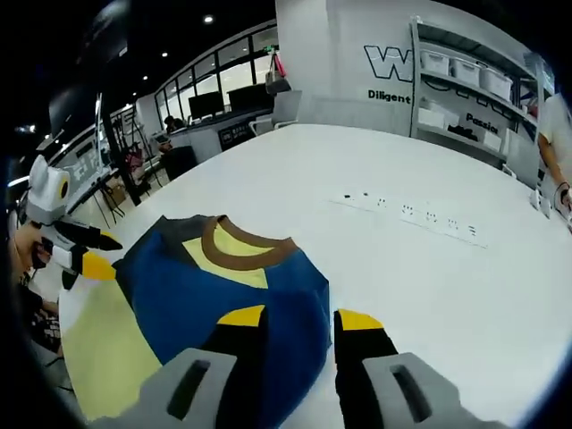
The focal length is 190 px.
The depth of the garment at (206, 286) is 18.1 cm.
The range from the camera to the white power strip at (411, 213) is 25.5 cm.
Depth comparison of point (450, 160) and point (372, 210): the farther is point (450, 160).
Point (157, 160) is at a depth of 316.0 cm.
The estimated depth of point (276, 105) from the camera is 190.4 cm.
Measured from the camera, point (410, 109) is 164.8 cm away.
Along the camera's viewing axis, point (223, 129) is 174.1 cm out.
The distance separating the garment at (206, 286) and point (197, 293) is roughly 1.3 cm.
